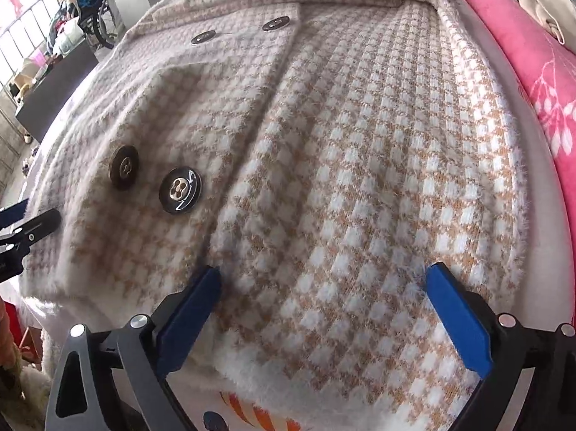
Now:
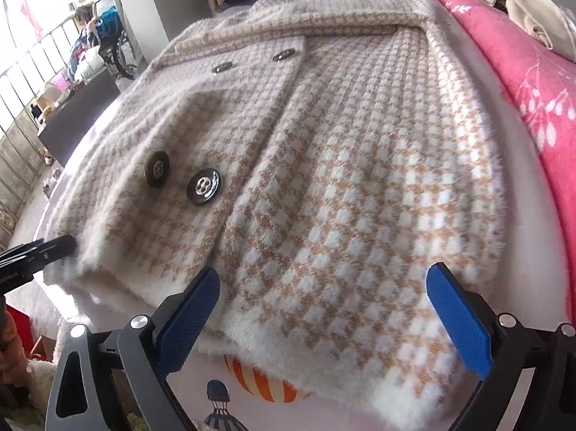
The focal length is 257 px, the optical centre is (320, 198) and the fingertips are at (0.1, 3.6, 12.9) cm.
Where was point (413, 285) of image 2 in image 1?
[428, 314]
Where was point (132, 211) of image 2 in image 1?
[98, 223]
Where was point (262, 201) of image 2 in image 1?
[253, 217]
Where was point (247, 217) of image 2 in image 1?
[236, 237]
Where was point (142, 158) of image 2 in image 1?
[107, 155]
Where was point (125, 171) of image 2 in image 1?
[88, 171]
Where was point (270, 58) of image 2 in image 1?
[259, 26]
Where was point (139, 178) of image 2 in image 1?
[103, 180]
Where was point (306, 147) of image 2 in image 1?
[304, 140]
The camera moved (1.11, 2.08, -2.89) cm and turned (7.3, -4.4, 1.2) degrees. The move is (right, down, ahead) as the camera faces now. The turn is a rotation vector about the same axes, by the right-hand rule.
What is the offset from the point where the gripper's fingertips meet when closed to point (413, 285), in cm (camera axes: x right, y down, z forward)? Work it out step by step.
In image 1: (428, 314)
Lens distortion: too large to triangulate
Depth ~ 11.2 cm
Right of the camera ~ 4.4 cm
Down from the camera ~ 4.1 cm
Offset = (right, down, depth) - fingertips = (4.4, 4.1, 11.2) - (0.1, 3.6, 12.9) = (4.3, 0.5, -1.7) cm
Would closing now pinch that exact spot? maybe
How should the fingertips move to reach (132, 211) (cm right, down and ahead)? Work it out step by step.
In image 1: (98, 223)
Lens distortion: too large to triangulate
Depth ~ 13.5 cm
Right of the camera ~ -12.3 cm
Down from the camera ~ 0.8 cm
Offset = (right, down, depth) - fingertips = (-12.3, 0.8, 13.5) - (0.1, 3.6, 12.9) = (-12.4, -2.8, 0.6) cm
Would closing now pinch that exact spot? no
